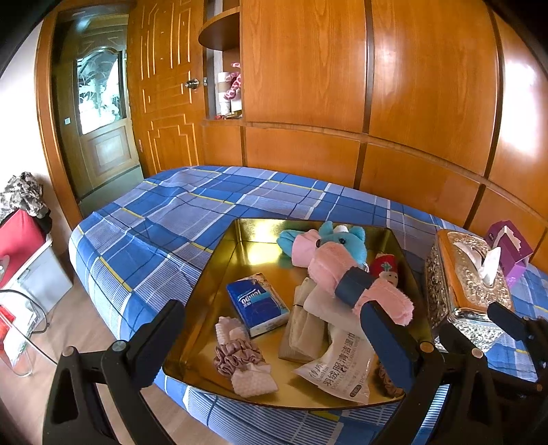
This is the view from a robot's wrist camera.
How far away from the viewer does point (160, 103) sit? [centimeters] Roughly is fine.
Around 114 cm.
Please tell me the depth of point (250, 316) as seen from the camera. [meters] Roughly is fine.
Approximately 0.23 m.
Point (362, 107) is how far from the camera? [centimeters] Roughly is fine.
I'd estimate 43 cm.
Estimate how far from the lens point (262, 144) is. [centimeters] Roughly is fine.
Its depth is about 64 cm.
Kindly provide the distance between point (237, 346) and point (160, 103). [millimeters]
approx 1643 mm
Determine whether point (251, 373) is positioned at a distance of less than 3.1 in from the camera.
nope
